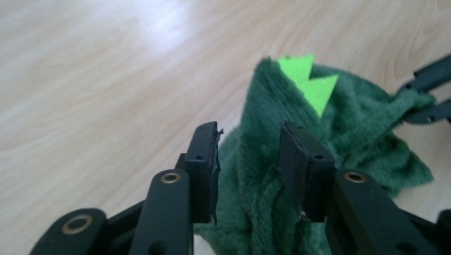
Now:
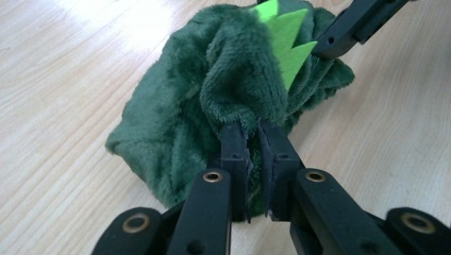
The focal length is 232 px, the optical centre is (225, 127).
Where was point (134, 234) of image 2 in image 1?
on the gripper
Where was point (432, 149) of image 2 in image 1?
out of view
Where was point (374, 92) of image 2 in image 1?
[442, 186]
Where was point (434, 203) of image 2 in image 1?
out of view
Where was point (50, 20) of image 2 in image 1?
[105, 40]
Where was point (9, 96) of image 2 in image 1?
[60, 122]
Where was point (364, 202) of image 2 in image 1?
out of view
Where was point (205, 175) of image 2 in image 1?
on the gripper
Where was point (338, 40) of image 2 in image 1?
moved
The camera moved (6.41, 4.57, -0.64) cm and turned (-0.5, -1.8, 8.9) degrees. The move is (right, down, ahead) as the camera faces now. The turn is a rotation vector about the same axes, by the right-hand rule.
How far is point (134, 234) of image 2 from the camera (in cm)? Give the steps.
Match in image 1: it moves with the camera, so can't triangulate
Depth ≈ 5.3 cm
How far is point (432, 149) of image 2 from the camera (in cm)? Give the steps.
Match in image 1: out of view, so can't triangulate
Depth ≈ 16.1 cm
